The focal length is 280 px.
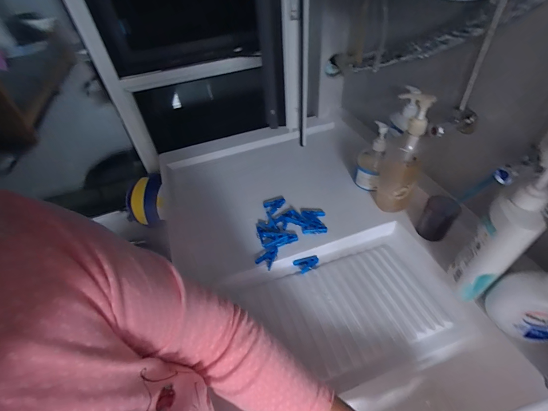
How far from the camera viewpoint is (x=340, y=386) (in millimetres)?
440

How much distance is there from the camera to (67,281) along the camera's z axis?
18.2 cm

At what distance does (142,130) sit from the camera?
98.7 centimetres

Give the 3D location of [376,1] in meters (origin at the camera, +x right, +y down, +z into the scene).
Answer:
(0.203, -0.403, 0.553)

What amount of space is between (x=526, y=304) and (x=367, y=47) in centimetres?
59.6

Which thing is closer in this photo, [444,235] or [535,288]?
[535,288]

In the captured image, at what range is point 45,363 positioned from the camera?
16.4cm

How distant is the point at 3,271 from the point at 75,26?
0.85 m

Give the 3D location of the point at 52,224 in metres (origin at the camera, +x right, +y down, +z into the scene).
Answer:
(-0.144, 0.012, 0.182)

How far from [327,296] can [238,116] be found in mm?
886

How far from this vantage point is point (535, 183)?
0.37 m

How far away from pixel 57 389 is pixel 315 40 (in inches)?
36.49

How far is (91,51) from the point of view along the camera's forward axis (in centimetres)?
78.3

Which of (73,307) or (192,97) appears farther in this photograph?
(192,97)

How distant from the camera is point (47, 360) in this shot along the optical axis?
16.5cm

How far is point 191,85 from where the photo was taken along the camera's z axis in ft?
3.13

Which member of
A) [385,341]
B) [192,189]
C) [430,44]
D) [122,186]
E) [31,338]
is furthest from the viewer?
[122,186]

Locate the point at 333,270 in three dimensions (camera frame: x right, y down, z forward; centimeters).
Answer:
(12.5, 13.6, 58.9)

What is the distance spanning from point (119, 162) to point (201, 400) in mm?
1345

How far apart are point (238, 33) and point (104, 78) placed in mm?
430

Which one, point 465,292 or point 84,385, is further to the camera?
point 465,292

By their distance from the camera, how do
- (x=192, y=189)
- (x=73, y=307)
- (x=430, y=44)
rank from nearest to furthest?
(x=73, y=307)
(x=430, y=44)
(x=192, y=189)

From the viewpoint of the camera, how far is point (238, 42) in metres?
0.93
